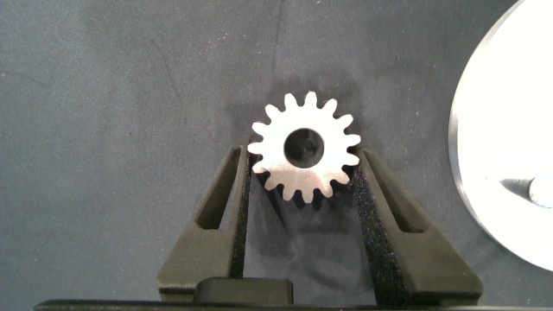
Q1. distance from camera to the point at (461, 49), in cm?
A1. 12.0 centimetres

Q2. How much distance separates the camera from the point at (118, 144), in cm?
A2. 13.1 centimetres

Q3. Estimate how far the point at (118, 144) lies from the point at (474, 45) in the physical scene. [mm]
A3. 165 millimetres

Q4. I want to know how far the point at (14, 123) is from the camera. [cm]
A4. 13.1 centimetres

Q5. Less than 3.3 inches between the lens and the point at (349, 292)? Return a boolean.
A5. false

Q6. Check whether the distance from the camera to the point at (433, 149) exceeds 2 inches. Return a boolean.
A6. true

